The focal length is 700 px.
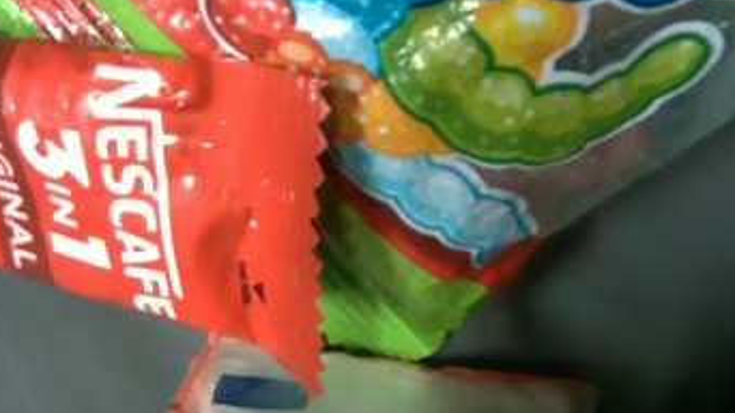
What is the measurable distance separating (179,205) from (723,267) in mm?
61

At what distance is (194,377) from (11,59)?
40mm

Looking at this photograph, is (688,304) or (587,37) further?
(688,304)

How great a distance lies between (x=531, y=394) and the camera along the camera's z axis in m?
0.081

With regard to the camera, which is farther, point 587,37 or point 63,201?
point 63,201

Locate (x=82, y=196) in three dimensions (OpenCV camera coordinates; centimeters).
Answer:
(-3.0, -0.1, 7.5)

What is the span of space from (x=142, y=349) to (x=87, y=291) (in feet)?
0.102

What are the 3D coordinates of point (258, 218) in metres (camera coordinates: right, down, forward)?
(-0.010, 0.001, 0.068)

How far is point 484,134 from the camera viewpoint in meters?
0.060

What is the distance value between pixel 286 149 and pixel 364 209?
10mm

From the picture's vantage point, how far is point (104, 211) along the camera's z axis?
0.244 ft

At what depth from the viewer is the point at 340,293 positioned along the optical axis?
0.079 metres

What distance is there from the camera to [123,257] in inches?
3.02

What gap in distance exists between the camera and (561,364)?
0.290ft

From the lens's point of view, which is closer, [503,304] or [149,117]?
[149,117]

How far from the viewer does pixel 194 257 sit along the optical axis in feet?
0.240

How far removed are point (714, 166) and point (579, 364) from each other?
30mm

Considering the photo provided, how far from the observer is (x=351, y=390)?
0.265ft

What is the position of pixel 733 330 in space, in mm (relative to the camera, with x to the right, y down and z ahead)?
(43, 15, 80)

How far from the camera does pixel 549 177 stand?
62 mm
